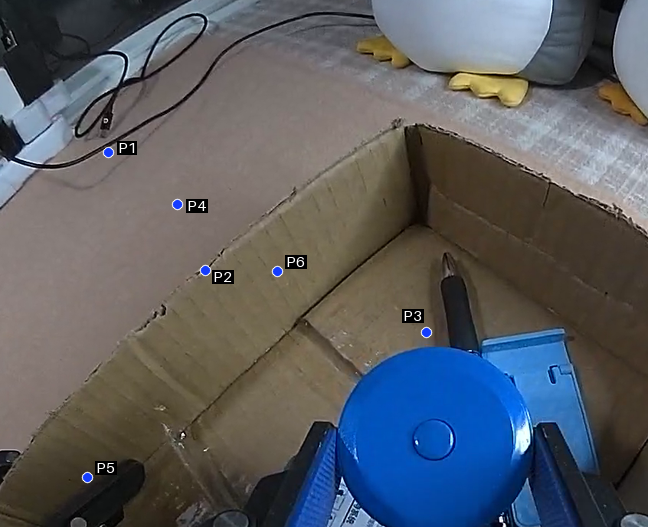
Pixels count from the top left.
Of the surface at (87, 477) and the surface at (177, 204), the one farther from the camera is the surface at (177, 204).
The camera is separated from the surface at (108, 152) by 40 cm.
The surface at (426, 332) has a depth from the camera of 20 cm.
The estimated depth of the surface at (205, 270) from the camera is 18 cm.
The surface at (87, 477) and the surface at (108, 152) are 30 cm apart.
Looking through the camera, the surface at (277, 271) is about 20 cm away.
